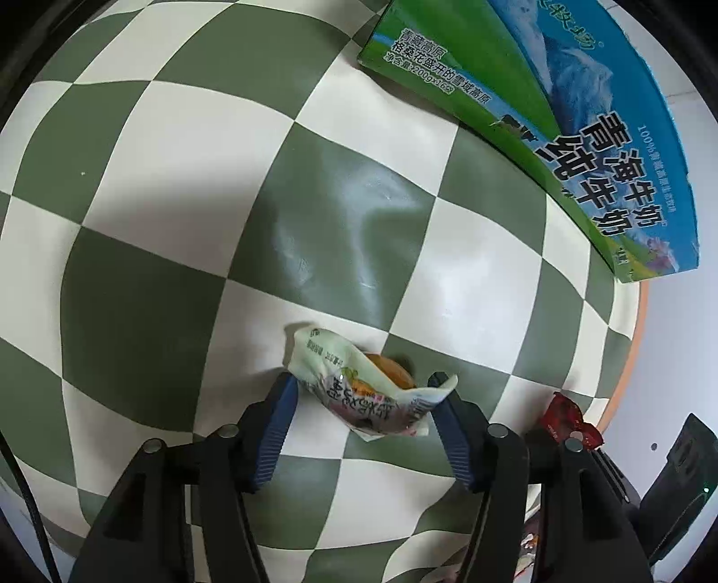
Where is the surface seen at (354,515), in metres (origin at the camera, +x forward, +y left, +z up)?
(0.135, 0.003, -0.133)

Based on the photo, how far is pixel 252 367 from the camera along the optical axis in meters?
0.112

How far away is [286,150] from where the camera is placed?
104 mm

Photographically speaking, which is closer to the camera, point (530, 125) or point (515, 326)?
point (530, 125)

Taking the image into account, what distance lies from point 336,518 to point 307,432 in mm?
71

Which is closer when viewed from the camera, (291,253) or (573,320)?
(291,253)

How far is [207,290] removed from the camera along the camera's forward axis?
0.331 ft

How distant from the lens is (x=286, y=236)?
109 millimetres

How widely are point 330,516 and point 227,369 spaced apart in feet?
0.360

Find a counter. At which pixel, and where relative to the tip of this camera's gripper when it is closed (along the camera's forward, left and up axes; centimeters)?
(148, 314), offset (-3.9, 8.8, 3.0)

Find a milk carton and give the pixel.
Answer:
[583,135]

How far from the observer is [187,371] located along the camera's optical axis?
0.101 m

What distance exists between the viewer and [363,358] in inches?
4.01

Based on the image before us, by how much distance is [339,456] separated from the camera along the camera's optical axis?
12.9 cm

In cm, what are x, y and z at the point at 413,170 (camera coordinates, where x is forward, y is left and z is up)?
(12.5, -2.7, 6.6)

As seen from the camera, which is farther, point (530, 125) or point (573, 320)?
point (573, 320)

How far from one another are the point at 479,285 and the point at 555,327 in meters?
0.085

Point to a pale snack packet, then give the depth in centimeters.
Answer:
[359,386], 10.0 centimeters

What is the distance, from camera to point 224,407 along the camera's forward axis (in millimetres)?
108

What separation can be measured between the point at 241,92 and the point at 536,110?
0.150 metres
